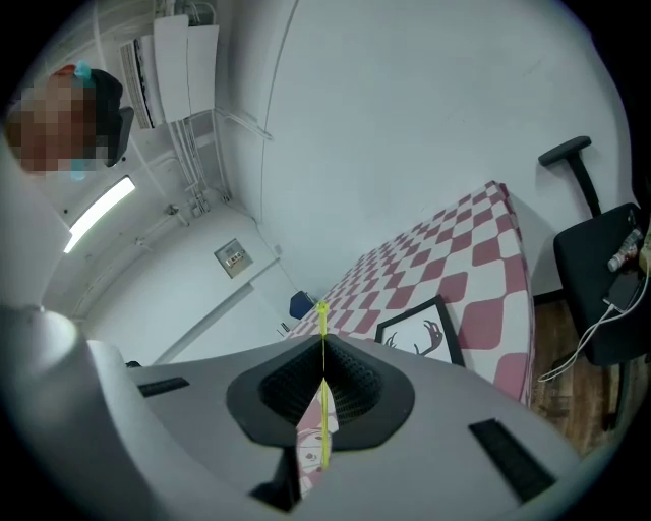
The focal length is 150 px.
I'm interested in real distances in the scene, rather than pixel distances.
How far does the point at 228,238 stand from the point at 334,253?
2061 mm

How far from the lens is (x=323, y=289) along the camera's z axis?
230.2cm

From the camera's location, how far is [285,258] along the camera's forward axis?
8.590 feet

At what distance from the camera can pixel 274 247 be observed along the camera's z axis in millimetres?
2640

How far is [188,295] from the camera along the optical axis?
6.347ft

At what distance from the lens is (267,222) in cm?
226.9

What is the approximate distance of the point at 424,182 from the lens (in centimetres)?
60.7

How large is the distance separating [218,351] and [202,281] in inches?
45.43

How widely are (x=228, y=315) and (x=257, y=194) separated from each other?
1.924 m

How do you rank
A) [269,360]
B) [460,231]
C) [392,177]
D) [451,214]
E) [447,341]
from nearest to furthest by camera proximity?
[269,360], [447,341], [460,231], [451,214], [392,177]

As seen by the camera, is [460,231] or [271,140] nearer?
[460,231]

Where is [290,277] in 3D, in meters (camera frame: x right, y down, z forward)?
(-0.637, 0.344, 2.737)

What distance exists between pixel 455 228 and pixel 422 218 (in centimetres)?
34.6

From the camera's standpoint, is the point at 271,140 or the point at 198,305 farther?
the point at 198,305

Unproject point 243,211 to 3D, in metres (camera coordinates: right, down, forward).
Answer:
(-1.559, -0.902, 2.659)

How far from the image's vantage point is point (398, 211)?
803mm

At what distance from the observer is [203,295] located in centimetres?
204.0
